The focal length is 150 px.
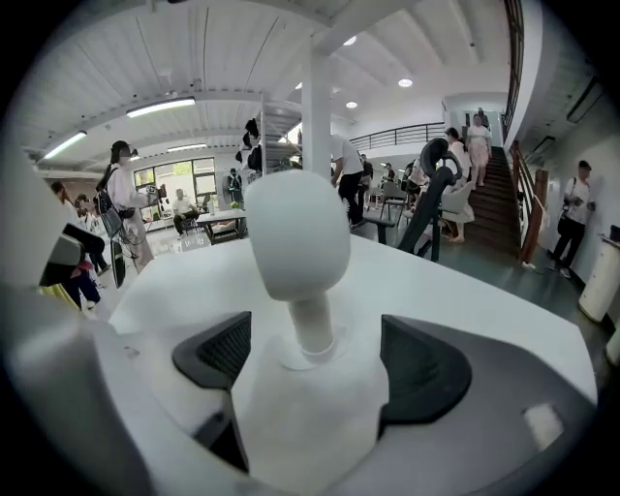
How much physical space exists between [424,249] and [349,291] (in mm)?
591

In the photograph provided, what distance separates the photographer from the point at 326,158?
1.461 meters

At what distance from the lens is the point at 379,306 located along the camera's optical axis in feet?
0.590

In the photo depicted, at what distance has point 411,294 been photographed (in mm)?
195

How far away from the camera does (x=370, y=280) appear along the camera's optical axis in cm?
23.6

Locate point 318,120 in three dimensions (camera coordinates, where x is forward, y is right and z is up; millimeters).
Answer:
(1267, 56, 1308)

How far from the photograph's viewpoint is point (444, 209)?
2.736ft

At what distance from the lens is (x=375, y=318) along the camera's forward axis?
163 mm

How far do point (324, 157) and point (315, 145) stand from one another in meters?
0.155

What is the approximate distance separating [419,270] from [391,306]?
13.4 cm

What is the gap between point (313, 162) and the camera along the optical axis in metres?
1.409

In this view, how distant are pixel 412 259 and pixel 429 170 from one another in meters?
0.362

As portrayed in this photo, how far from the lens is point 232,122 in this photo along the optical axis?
2.889 meters

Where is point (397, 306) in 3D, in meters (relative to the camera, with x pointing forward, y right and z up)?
(0.175, 0.115, -0.083)

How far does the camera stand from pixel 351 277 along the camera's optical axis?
0.815 feet

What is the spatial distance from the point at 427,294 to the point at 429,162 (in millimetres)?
492

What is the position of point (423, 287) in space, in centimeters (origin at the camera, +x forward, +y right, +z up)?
(20.5, 18.4, -6.9)

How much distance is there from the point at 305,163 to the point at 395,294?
1648 mm
